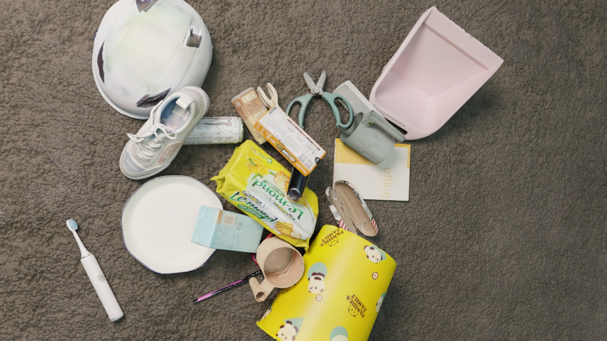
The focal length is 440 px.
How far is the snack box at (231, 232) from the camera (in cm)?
89.0
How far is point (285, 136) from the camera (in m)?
0.906
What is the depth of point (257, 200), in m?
0.891
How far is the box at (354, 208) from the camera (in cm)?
101.3
